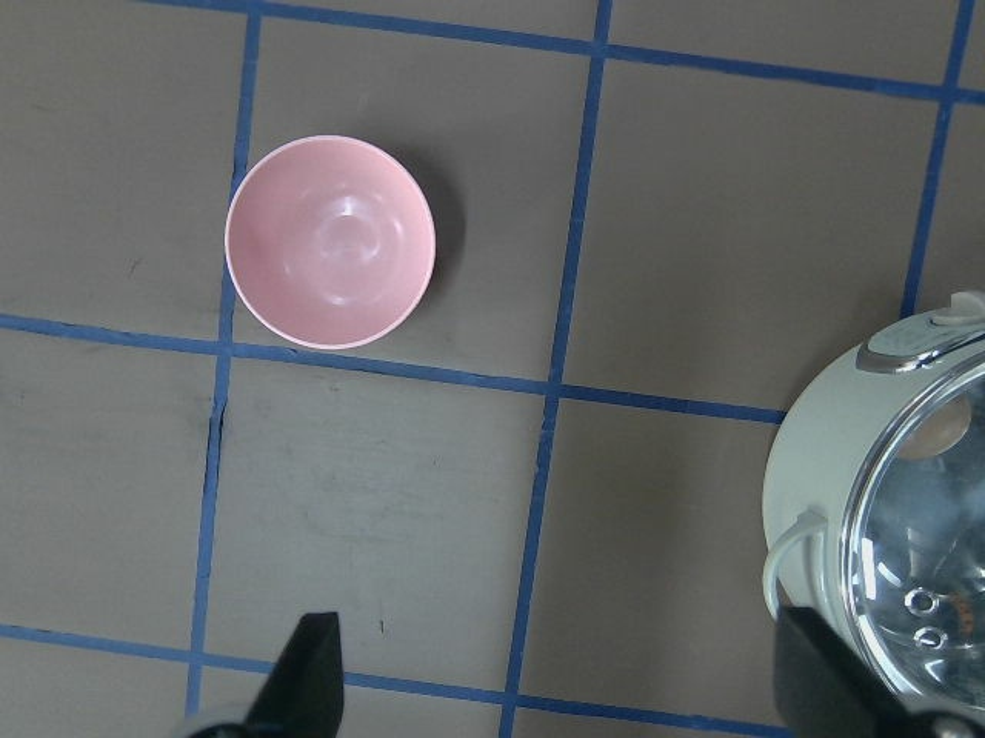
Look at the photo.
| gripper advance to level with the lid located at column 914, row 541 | 30.5 centimetres. |
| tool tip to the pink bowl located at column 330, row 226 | 39.8 centimetres. |
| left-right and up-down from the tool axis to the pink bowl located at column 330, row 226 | Left by 13.0 centimetres, then up by 12.3 centimetres. |
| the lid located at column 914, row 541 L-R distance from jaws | Right by 26.6 centimetres. |
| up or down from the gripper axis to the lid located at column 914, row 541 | Down. |
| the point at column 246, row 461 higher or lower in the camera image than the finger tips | Higher. |
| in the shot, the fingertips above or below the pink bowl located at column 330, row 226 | Below. |
